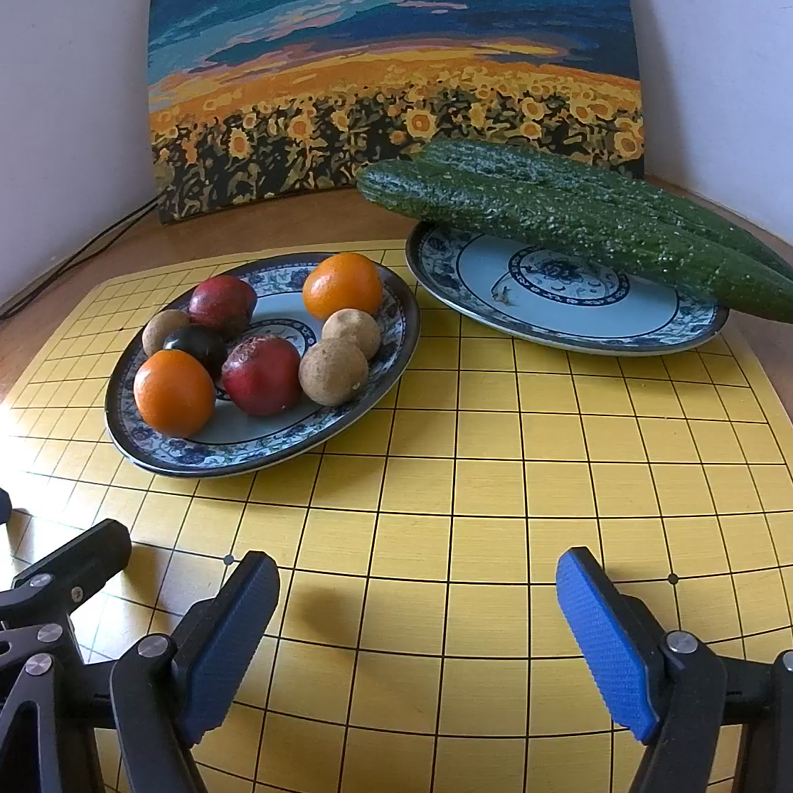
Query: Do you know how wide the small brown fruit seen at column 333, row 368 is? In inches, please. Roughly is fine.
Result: 1 inch
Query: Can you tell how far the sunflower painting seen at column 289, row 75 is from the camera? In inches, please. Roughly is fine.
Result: 11 inches
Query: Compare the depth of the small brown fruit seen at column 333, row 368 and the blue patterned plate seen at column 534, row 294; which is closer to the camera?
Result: the small brown fruit
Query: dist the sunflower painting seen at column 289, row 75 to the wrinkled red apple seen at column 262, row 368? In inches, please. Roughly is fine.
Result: 14 inches
